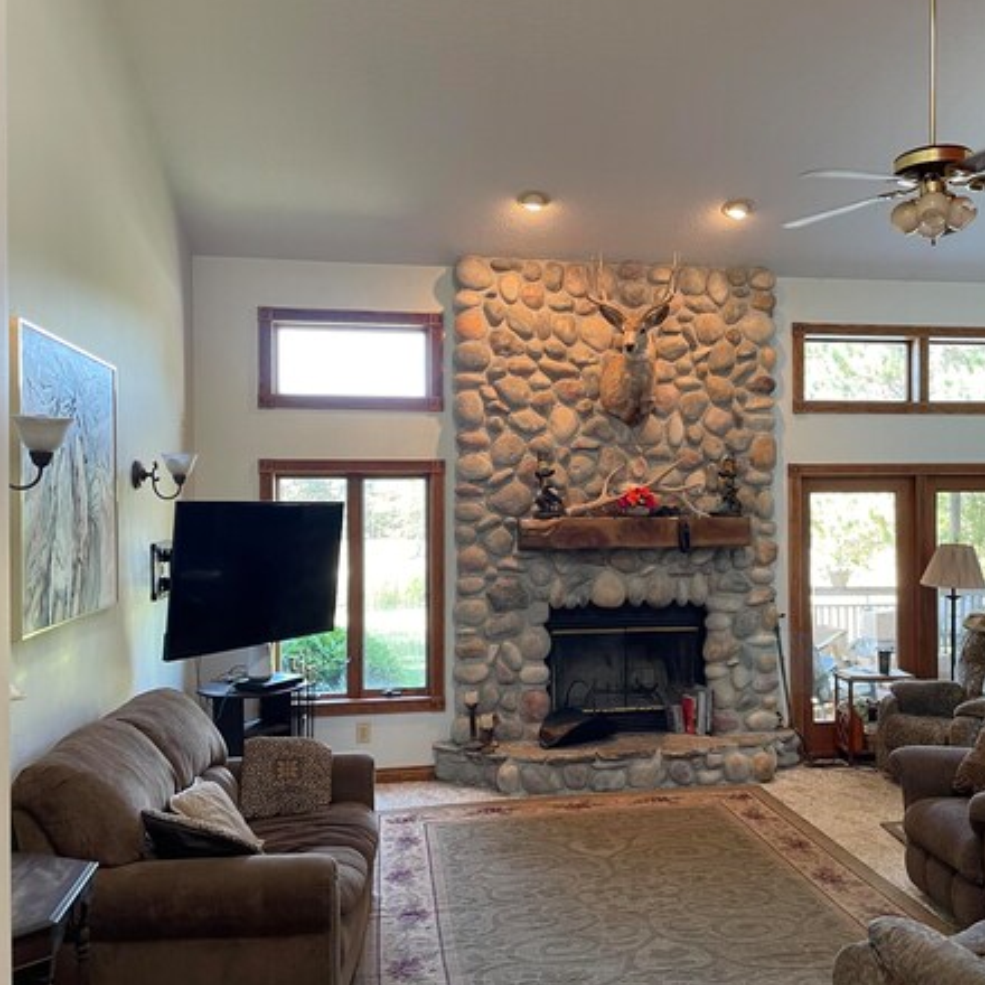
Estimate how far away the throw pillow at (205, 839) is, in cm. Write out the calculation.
Edges: (148, 845), (260, 845)
Real size: about 32.3 cm
Size in the image = 260 - 148 = 112 px
Focal length: about 930 px
Distance from the camera = focal length * real size / size in the image = 930 * 32.3 / 112 = 268.2 cm
